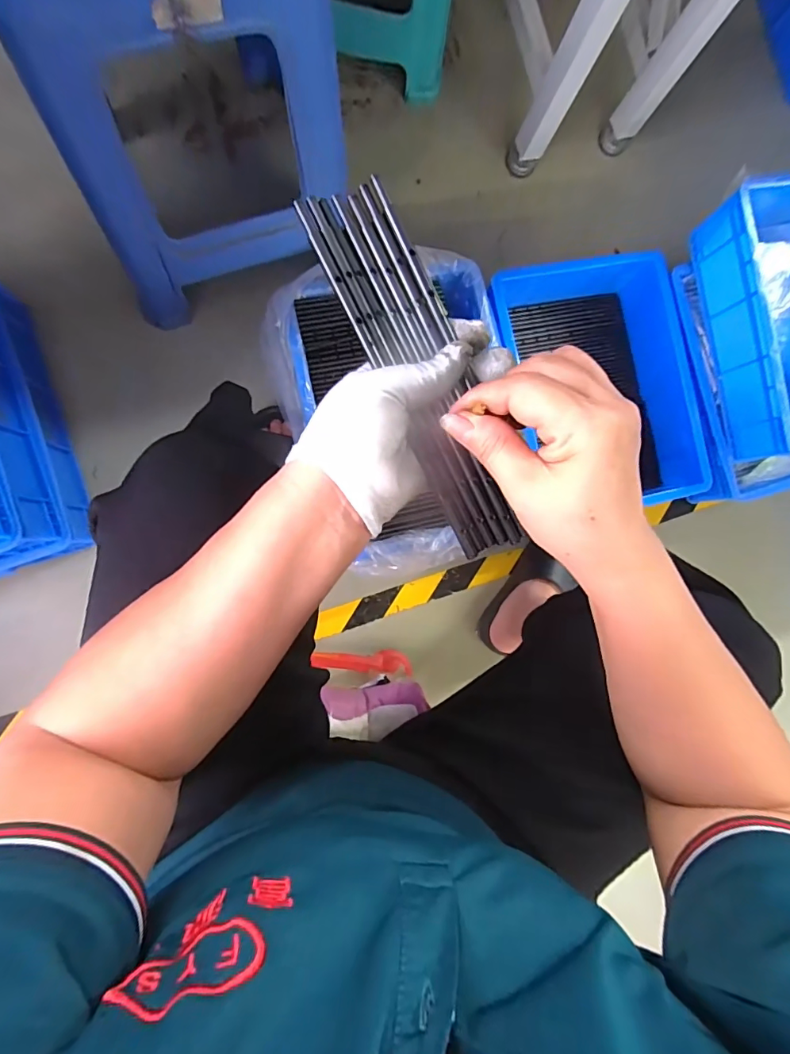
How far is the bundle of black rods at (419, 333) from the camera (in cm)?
27.6
